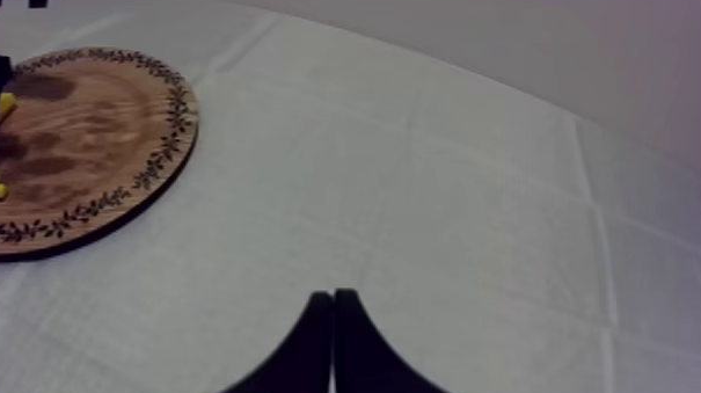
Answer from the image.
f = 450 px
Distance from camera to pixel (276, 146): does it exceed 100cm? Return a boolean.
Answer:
False
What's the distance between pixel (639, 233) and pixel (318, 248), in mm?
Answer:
Approximately 359mm.
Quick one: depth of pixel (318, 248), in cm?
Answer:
Close to 32.7cm.
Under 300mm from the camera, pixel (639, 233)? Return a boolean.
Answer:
False
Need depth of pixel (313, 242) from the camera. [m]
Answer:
That's 0.330m.
